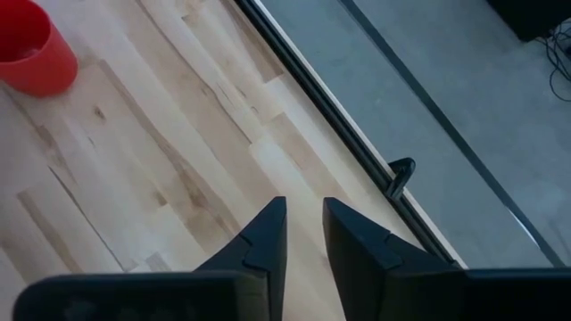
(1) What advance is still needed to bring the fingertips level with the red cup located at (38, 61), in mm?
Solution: Around 236 millimeters to go.
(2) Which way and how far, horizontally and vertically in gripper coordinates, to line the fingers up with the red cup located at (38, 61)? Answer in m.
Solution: The alignment correction needed for the red cup located at (38, 61) in the gripper's own frame is 0.279 meters to the left and 0.046 meters up.
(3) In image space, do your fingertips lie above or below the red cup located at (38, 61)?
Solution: The fingertips appear below the red cup located at (38, 61) in the image.
